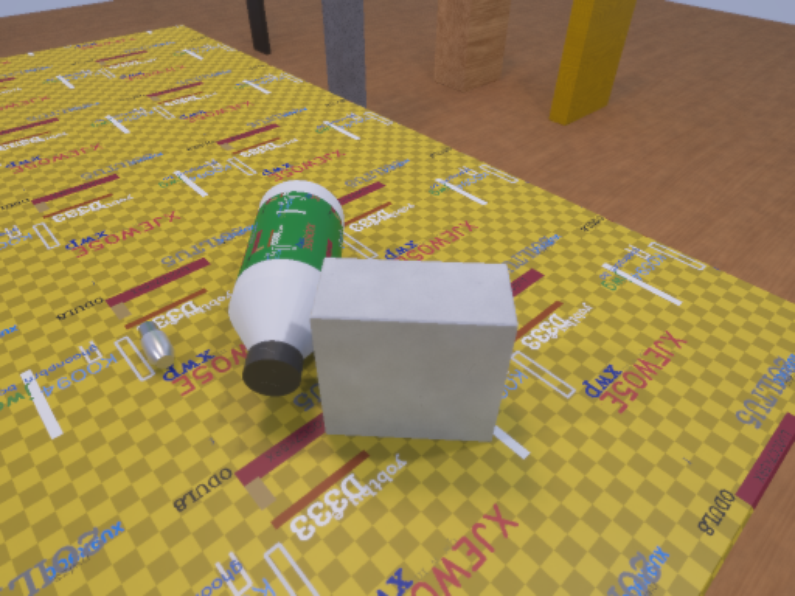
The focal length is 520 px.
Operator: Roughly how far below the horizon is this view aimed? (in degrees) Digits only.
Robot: 42
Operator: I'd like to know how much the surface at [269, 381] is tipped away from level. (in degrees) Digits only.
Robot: 90
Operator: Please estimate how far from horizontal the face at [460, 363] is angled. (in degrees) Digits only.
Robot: 90
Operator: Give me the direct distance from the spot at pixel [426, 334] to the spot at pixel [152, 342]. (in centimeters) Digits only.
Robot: 17.9
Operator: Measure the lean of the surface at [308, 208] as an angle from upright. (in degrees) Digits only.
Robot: 69
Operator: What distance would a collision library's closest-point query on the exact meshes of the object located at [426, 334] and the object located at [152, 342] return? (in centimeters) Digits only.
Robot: 9.7
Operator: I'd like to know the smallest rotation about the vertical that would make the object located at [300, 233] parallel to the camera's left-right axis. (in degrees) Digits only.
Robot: 88
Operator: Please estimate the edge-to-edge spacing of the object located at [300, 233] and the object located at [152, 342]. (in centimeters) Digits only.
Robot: 4.1
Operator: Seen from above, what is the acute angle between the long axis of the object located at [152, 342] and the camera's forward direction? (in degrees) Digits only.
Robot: 37
